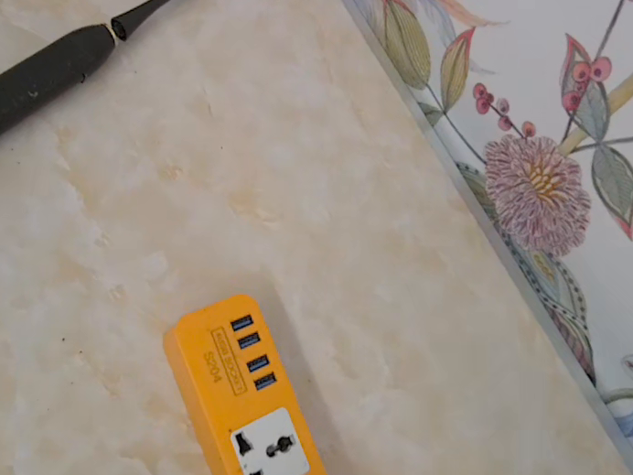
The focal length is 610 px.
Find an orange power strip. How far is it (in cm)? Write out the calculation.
Location: (236, 387)
Edge pixels: (193, 422), (291, 383)
Span in the image = √((291 − 193)² + (422 − 383)²) = 105 px
Real span ≈ 5.4 cm
Distance = focal length × real span / span in the image = 610 × 5.4 / 105 = 31.4 cm
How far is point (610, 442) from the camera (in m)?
0.446
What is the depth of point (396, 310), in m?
0.404
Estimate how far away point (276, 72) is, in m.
0.417
